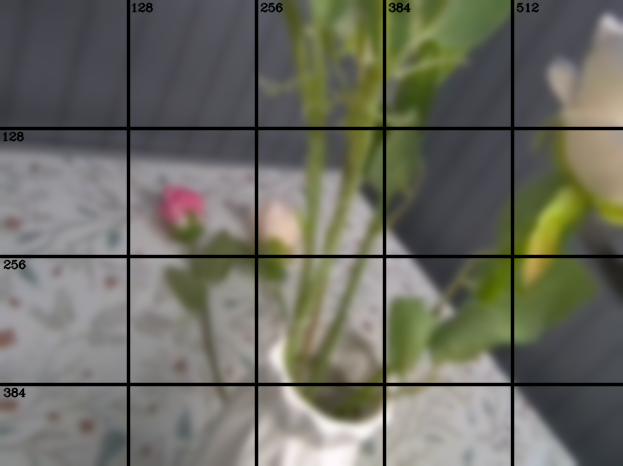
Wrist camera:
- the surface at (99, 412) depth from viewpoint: 44.4cm
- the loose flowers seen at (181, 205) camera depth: 62.2cm
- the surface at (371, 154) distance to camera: 23.3cm
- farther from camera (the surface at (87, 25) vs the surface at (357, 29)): the surface at (87, 25)
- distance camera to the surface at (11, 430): 40.9cm
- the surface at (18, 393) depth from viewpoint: 43.1cm
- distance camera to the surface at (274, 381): 23.7cm
